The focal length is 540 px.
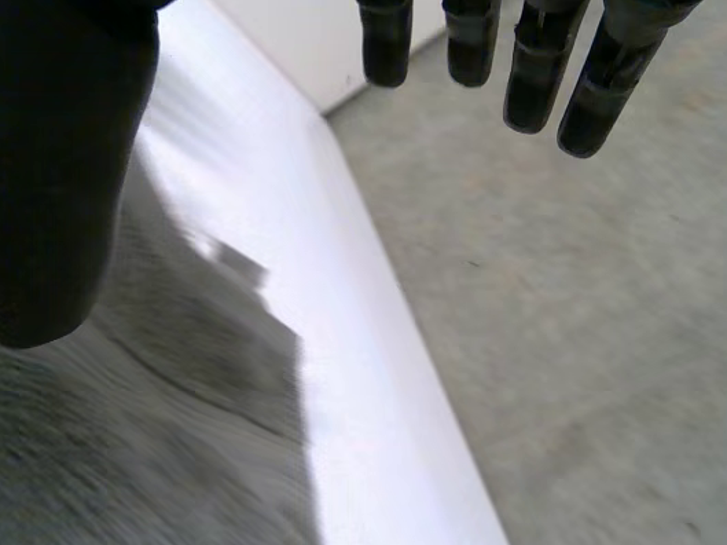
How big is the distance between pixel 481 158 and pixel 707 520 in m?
0.47

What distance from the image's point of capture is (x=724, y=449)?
49.9 centimetres

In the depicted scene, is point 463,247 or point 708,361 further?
point 463,247

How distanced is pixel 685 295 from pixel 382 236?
14.76 inches

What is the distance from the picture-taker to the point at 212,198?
14.53 inches

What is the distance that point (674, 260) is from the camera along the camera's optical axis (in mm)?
572

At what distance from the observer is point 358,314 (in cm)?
51.2

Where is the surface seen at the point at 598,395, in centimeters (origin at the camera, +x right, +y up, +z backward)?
(24.7, -12.9, -56.5)

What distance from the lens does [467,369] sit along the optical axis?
0.64 metres

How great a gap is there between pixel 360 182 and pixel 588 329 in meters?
0.39

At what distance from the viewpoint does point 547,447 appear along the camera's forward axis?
57.2 cm

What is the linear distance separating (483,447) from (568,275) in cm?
21.8

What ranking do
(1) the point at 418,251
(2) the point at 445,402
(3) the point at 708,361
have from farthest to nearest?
(1) the point at 418,251 → (2) the point at 445,402 → (3) the point at 708,361

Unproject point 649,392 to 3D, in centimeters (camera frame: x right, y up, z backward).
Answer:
(29.0, -12.2, -54.4)

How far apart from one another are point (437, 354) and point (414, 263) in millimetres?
129

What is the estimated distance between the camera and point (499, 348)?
24.82 inches

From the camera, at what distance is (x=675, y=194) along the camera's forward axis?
59.3 cm

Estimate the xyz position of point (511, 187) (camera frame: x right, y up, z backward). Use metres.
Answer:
(0.190, 0.108, -0.691)

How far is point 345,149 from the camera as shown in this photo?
846mm

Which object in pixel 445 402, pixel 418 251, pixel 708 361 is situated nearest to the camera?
pixel 708 361

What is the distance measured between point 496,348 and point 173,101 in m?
0.43

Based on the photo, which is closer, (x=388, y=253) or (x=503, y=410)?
(x=503, y=410)

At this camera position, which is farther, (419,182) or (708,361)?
(419,182)
